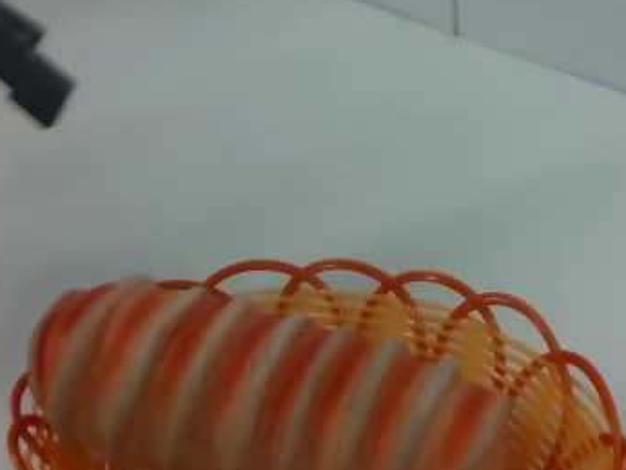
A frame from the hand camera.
which of the spot at [153, 98] and the spot at [296, 8] does the camera see from farther away
Tell me briefly.
Looks like the spot at [296, 8].
Quick one: depth of the spot at [77, 117]? Tell me briefly.
0.652m or so.
dist the spot at [547, 66] to the spot at [410, 115]? Tell me briefly.
About 0.092m, straight-line.
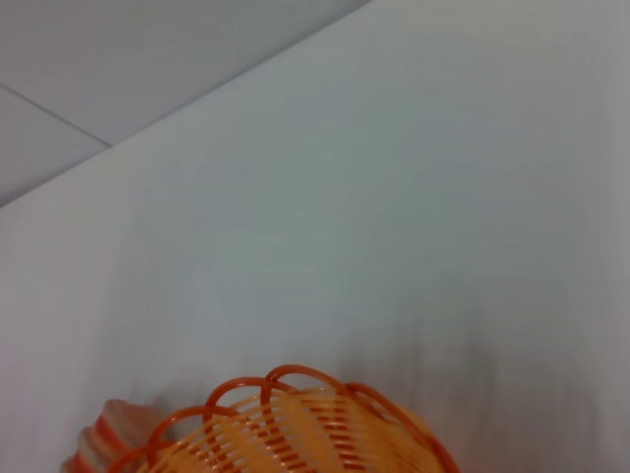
which of the spot at [557, 25] and the spot at [236, 275] does the camera see from farther away
Tell me briefly.
Looks like the spot at [236, 275].
Quick one: depth of the spot at [523, 344]? Tell me briefly.
0.219m or so.
dist the spot at [369, 48] to the spot at [557, 25]? Tell me briefly.
About 0.112m, straight-line.
